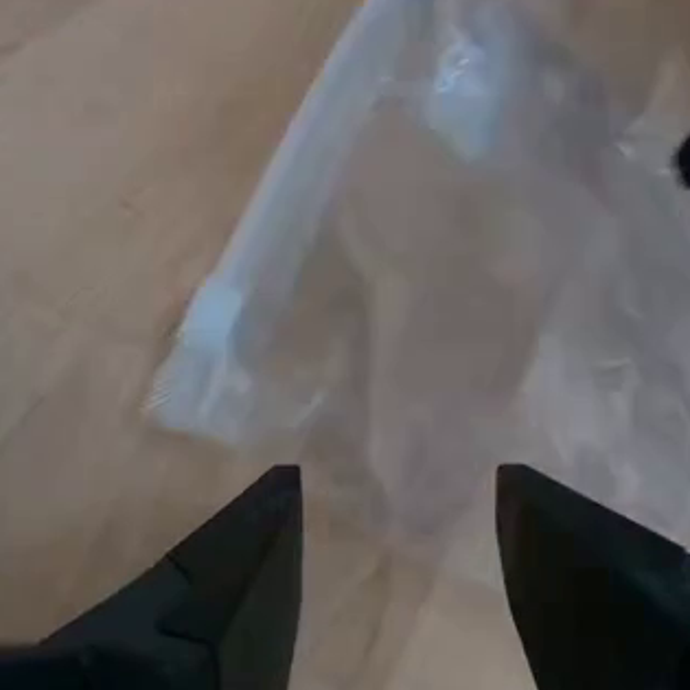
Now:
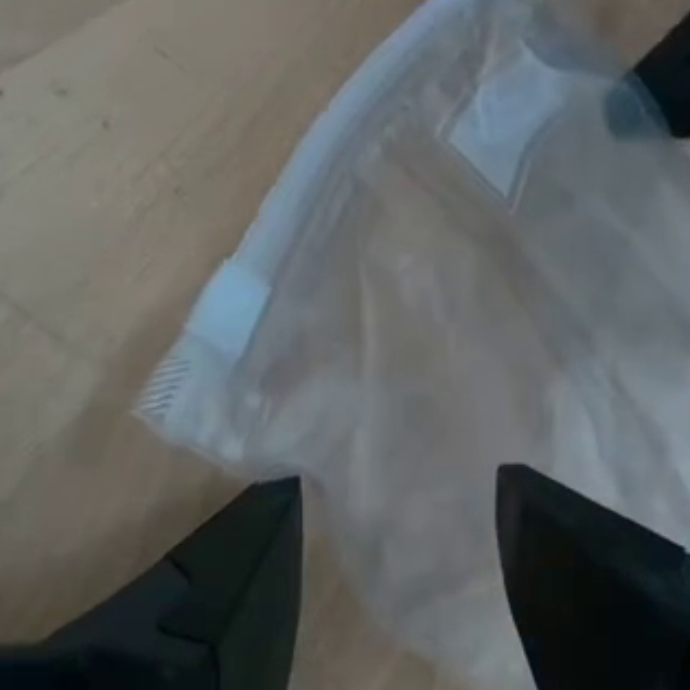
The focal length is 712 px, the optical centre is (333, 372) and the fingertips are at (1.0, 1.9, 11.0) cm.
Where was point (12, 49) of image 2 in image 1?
[2, 39]
